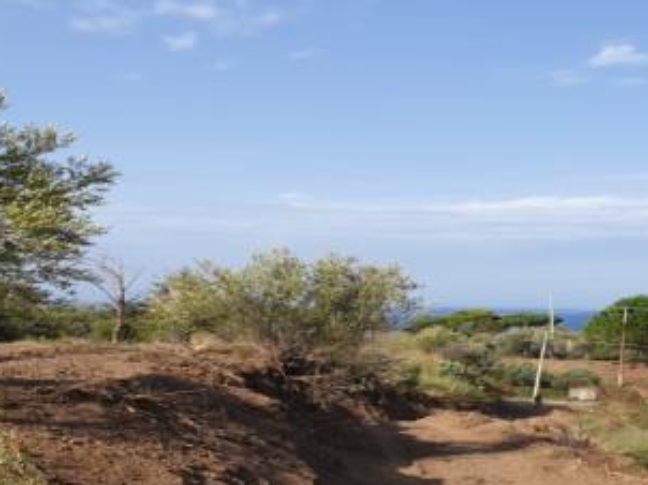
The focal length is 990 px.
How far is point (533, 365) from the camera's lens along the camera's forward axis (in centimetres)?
3458

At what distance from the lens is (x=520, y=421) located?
20425 mm

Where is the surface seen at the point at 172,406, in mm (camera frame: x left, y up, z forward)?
(1403, -1549, 9524)

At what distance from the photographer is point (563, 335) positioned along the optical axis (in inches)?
1790

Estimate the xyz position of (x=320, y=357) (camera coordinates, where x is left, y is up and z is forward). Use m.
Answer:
(0.05, -1.99, 17.22)

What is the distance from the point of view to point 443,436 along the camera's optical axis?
1680 cm

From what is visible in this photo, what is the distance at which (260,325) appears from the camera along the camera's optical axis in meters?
17.3

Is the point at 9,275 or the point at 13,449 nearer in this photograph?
the point at 13,449

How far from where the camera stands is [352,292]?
18.6 m

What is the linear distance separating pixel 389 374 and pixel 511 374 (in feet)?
44.2

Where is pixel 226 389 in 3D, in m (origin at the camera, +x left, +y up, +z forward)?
(1.18, -1.81, 12.36)

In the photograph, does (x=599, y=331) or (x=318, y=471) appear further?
(x=599, y=331)

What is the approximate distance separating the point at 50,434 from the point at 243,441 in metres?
2.43

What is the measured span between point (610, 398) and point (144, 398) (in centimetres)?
1651

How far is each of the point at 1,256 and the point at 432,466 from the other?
820cm

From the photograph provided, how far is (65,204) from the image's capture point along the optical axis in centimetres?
717

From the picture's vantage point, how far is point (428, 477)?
1315 cm

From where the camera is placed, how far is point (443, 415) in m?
19.5

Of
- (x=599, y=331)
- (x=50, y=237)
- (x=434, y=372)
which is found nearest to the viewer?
(x=50, y=237)

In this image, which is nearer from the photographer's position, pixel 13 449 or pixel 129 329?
pixel 13 449

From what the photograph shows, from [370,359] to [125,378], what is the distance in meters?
8.87

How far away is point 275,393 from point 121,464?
7.60 meters

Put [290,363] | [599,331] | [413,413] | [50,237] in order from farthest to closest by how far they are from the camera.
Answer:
[599,331], [413,413], [290,363], [50,237]
